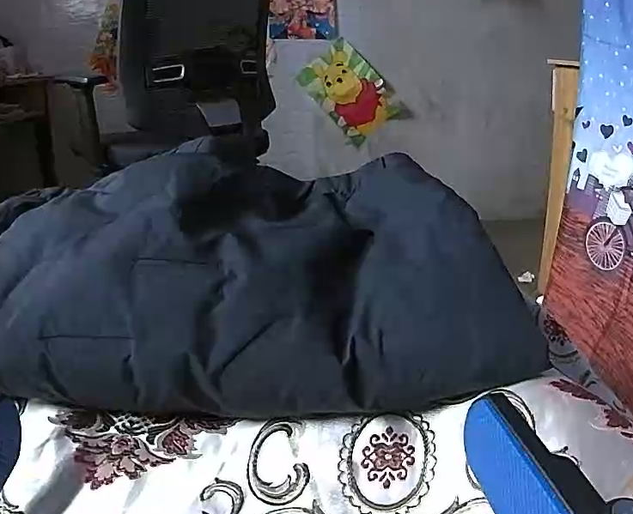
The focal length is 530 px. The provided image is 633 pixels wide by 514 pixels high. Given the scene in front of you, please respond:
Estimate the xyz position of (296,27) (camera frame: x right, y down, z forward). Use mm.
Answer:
(-58, -903, 1952)

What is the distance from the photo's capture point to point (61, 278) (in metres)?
0.351

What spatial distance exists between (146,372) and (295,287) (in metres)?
0.115

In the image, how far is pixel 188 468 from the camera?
13.26 inches

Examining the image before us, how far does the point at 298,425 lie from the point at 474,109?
204.3 centimetres

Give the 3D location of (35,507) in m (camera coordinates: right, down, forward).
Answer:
(-0.178, 0.167, 0.282)

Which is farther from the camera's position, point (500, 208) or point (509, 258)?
point (500, 208)

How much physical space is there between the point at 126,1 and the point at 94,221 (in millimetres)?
851

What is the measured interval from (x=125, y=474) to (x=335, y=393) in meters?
0.157

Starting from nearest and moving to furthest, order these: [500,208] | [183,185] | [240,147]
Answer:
[183,185], [240,147], [500,208]

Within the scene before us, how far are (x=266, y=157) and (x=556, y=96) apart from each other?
3.847 feet

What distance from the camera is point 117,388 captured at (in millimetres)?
337

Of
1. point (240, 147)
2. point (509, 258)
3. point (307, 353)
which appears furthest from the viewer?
point (509, 258)

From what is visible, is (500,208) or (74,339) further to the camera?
(500,208)

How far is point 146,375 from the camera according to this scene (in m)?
0.330

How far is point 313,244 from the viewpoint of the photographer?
0.392m

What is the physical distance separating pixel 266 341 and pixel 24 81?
1.756m

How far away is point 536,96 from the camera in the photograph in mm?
2131

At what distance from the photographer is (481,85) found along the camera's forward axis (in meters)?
2.095

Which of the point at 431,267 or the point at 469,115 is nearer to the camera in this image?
the point at 431,267

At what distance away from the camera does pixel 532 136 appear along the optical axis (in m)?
2.193

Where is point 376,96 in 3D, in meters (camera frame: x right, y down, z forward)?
(0.256, -0.647, 2.076)

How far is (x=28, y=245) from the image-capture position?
391 mm
